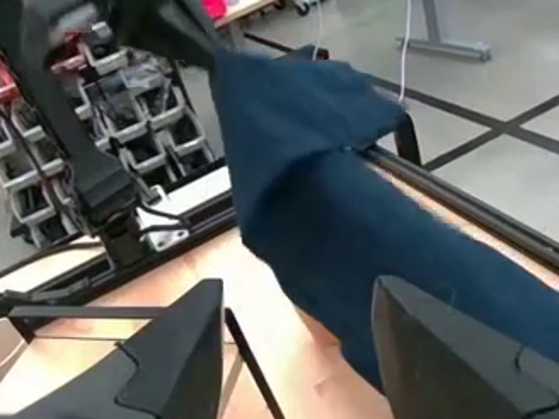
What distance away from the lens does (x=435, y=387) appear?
0.080 meters

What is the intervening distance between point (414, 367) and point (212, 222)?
0.698 metres

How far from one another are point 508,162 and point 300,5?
3327 millimetres

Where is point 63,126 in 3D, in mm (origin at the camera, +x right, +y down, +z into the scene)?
(-256, -98, 636)

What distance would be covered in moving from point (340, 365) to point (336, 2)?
15.469 feet

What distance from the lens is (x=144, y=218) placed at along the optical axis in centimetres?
78.7

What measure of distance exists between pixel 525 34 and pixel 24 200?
8.972 feet

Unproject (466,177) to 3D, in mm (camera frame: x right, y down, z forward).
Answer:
(722, -123, 2193)

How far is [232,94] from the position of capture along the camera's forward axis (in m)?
0.346

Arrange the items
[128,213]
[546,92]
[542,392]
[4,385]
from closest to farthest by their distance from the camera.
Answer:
[542,392] → [4,385] → [128,213] → [546,92]

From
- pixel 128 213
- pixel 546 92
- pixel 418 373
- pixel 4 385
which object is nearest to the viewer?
pixel 418 373

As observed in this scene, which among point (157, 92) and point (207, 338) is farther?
point (157, 92)

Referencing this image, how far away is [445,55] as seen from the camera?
3211 millimetres

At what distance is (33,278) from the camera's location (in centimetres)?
80.5

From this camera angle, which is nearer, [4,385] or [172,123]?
[4,385]

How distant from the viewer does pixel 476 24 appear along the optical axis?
3.420m

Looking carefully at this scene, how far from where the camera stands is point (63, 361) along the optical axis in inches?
16.23

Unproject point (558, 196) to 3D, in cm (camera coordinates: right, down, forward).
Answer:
(95.3, -4.4, 194.9)

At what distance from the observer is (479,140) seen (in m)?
2.376

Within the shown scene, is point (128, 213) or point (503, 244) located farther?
point (128, 213)

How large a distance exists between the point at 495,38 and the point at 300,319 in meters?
3.039

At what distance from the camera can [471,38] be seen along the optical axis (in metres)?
3.269

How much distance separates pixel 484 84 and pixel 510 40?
53.0 cm
